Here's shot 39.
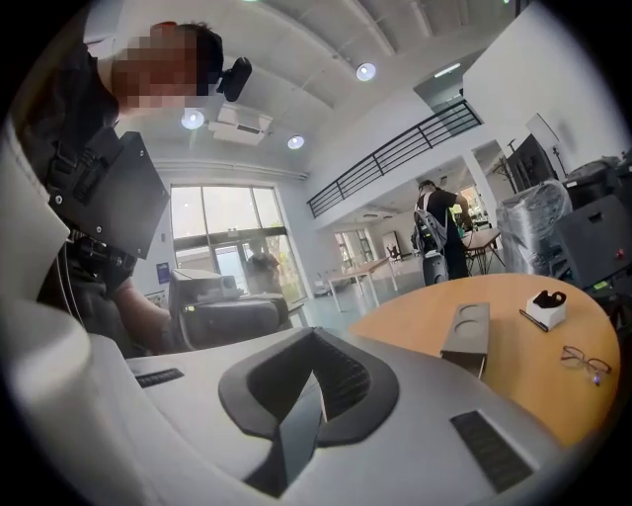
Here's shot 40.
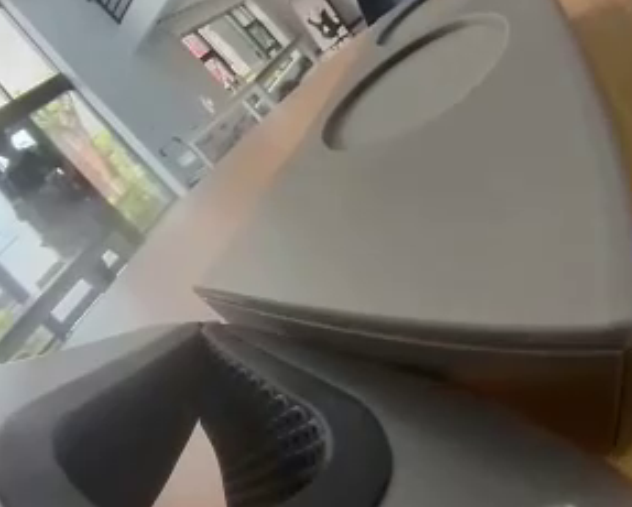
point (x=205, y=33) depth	593 centimetres
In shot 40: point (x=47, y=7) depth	311 centimetres
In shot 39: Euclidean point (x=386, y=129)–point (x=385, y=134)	18 centimetres
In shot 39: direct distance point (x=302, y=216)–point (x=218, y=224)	324 centimetres
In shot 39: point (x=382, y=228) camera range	830 centimetres
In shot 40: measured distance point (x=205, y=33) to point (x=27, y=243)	575 centimetres
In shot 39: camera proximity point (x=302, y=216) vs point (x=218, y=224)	point (x=218, y=224)
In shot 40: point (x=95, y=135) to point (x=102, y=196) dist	103 centimetres
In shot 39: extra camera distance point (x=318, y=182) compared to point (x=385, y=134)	222 centimetres
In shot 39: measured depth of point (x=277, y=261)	522 centimetres
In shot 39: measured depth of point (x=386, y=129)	375 centimetres
